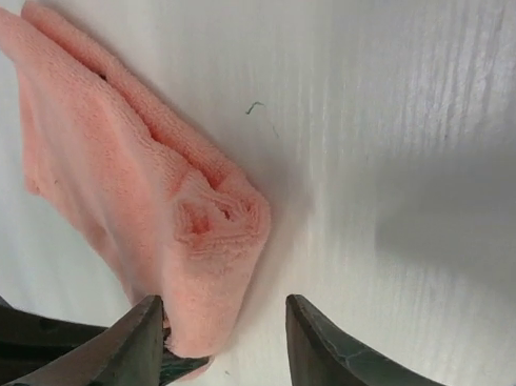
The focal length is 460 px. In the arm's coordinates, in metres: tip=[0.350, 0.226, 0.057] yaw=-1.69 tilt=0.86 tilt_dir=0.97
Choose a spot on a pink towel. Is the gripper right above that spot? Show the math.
Pink towel: pixel (163, 205)
Going straight down, the gripper lands at: (314, 249)
Gap right in the picture ~ -0.059 m
Gap up in the picture ~ 0.008 m
Picture right, in the arm's axes = (cos(yaw), sin(yaw)) = (cos(-1.69), sin(-1.69)) = (-0.119, -0.993)
Picture up, in the arm's axes = (-sin(yaw), cos(yaw)) = (0.993, -0.119)
Move = gap right * picture right + gap up * picture up = -0.059 * (-0.119, -0.993) + 0.008 * (0.993, -0.119) = (0.015, 0.058) m
New position = tip + move = (0.350, 0.226) + (0.015, 0.058) = (0.365, 0.284) m
Distance to move = sqrt(0.015**2 + 0.058**2) = 0.060 m
Lined up (within 0.02 m)? 0.060 >= 0.02, so no
